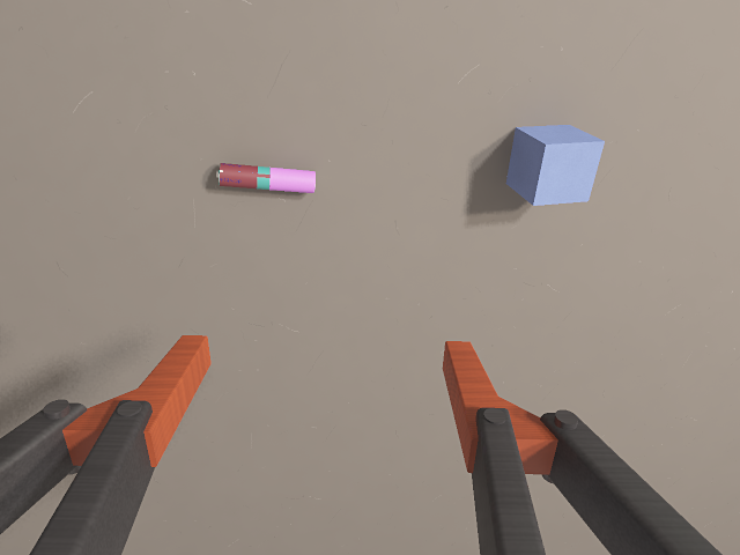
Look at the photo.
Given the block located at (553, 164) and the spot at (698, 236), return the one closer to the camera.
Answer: block located at (553, 164)
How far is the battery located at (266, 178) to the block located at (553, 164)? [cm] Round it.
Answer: 13
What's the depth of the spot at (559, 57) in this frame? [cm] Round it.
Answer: 23
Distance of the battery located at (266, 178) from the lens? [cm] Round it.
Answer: 22
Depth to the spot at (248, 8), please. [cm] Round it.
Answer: 19
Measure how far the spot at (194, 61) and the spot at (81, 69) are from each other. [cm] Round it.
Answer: 4
